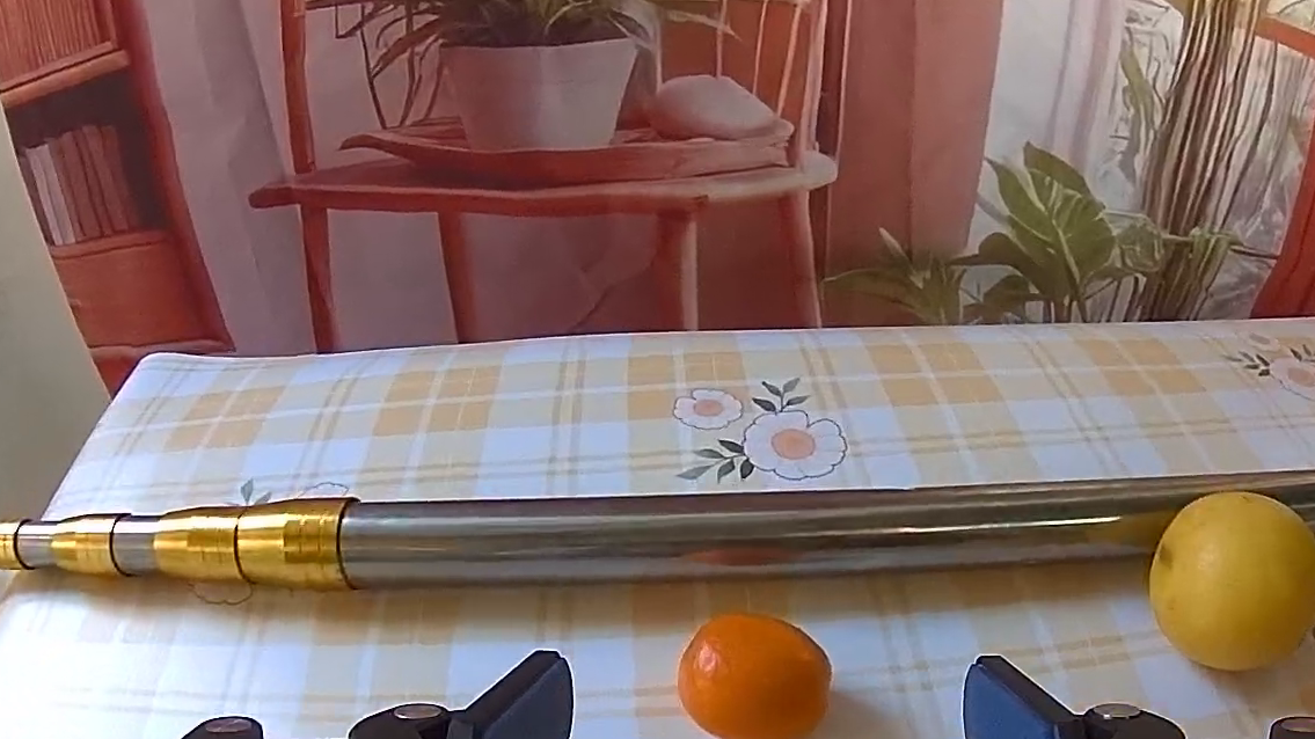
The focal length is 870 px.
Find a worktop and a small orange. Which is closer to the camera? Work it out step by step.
Worktop: at (503, 423), depth ≈ 33.2 cm
Small orange: at (754, 678), depth ≈ 21.7 cm
Depths: 21.7 < 33.2
Closer to the camera: small orange
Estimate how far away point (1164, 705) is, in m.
0.240
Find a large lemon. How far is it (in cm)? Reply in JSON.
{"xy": [1235, 582], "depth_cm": 22.2}
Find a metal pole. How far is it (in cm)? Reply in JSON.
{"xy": [781, 521], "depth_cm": 26.1}
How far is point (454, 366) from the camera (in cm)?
36.4
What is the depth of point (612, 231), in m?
0.640
